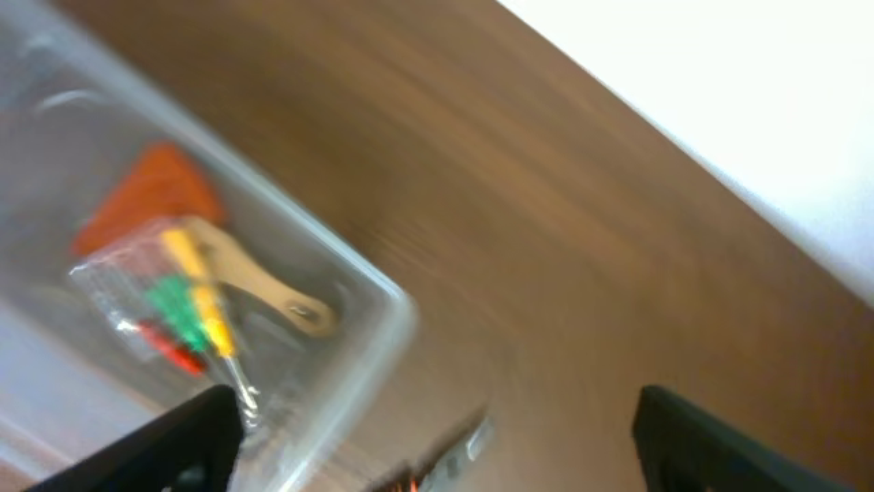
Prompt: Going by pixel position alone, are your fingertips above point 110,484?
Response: yes

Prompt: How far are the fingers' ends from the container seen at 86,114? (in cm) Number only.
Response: 36.8

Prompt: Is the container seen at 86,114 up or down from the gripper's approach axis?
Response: up

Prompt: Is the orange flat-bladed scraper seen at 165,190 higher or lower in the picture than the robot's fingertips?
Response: higher

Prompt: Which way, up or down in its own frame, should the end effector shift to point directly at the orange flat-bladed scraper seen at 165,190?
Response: down

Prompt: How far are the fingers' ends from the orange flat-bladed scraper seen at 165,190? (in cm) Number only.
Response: 31.8

